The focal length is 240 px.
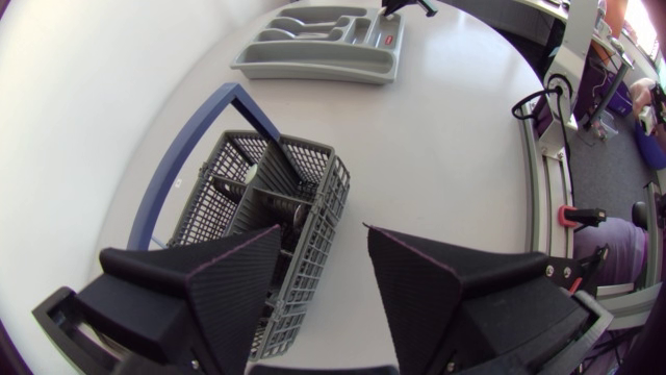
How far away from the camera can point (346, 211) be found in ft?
1.048

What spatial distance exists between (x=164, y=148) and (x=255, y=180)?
40.0cm

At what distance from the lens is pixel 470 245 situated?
259 mm

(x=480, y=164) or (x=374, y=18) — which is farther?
(x=374, y=18)

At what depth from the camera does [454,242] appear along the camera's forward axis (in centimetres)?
26.7

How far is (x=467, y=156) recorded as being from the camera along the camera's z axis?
0.317 meters

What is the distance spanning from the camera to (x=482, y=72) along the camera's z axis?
0.388 m

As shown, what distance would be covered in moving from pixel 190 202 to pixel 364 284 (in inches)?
9.18

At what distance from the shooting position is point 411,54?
44.7 cm

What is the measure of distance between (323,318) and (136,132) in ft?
2.168

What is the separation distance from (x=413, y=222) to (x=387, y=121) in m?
0.173

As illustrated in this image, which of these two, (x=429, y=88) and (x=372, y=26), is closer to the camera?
(x=429, y=88)

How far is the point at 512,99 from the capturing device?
1.127 ft

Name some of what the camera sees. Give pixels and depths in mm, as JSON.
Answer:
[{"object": "tabletop", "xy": [447, 135], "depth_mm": 340}]

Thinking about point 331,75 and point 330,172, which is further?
point 331,75

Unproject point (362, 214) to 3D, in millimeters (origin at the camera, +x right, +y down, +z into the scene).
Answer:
(54, 60, 314)

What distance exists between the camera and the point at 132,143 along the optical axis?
507 mm

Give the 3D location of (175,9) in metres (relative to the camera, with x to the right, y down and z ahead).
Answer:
(-0.461, -0.499, 0.501)
